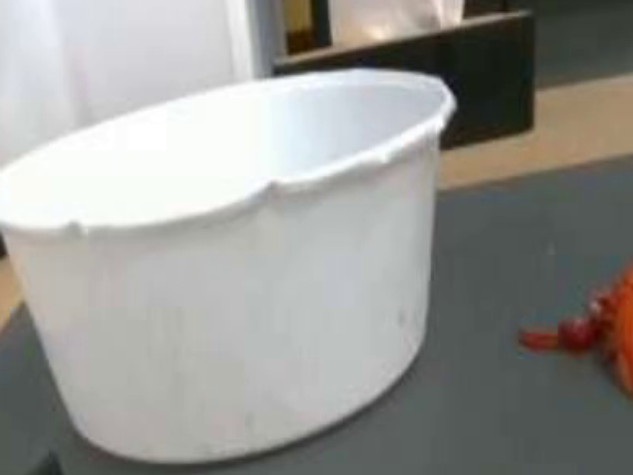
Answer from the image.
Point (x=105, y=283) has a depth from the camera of 331 millimeters.
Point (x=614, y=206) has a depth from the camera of 530 millimeters.
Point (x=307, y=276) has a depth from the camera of 334 millimeters.
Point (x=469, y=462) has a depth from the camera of 315 millimeters.
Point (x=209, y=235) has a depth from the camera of 322 millimeters.
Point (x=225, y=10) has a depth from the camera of 848 millimeters.
